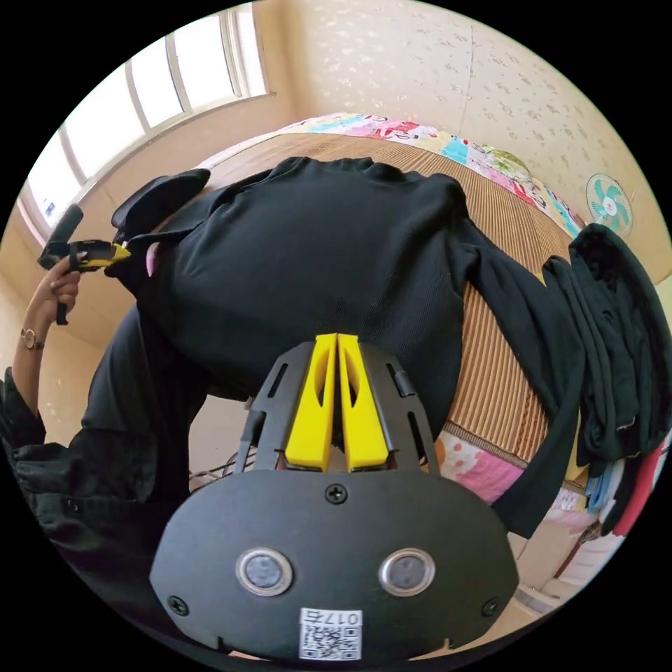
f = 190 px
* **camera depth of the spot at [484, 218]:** 28.4 cm
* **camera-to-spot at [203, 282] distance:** 21.0 cm
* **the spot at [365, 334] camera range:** 18.2 cm
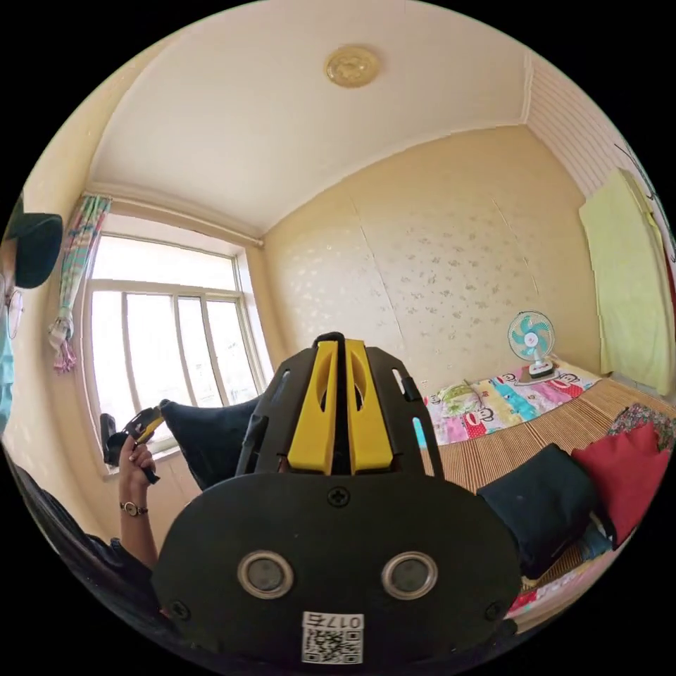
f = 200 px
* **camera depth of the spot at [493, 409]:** 96.7 cm
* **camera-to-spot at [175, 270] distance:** 153.3 cm
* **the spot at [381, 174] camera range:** 156.4 cm
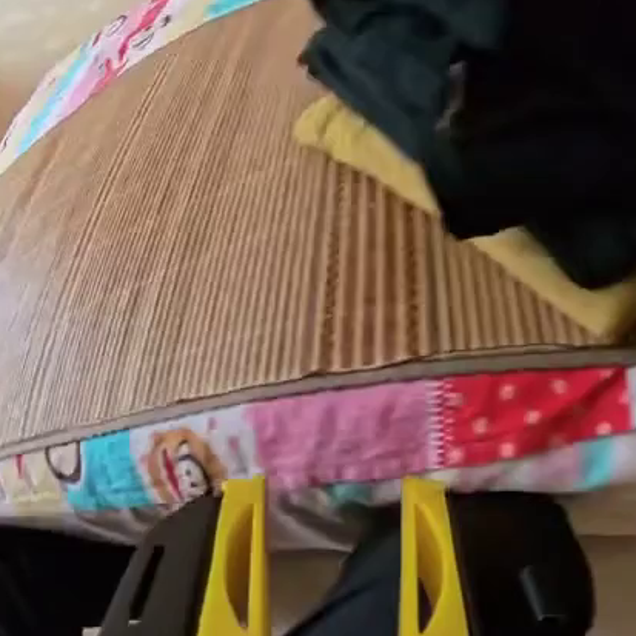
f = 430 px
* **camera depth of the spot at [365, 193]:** 32.2 cm
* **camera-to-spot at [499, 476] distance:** 20.9 cm
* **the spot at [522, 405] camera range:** 20.4 cm
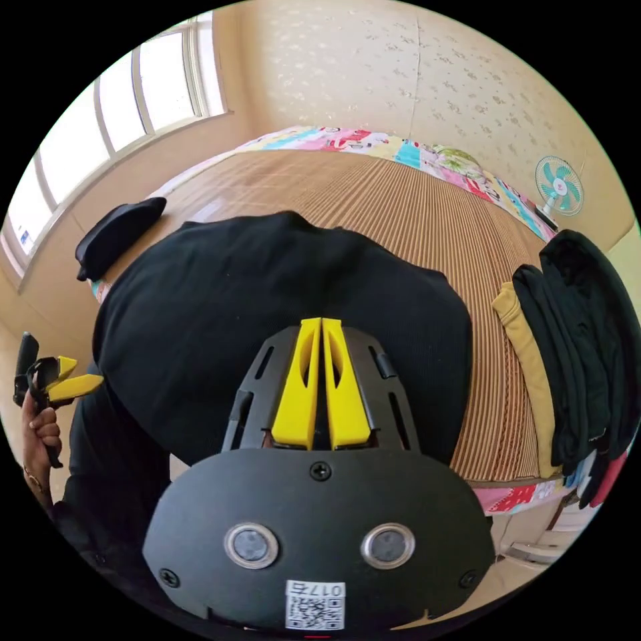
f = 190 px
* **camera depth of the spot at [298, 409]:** 6.8 cm
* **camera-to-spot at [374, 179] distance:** 37.6 cm
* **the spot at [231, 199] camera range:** 34.4 cm
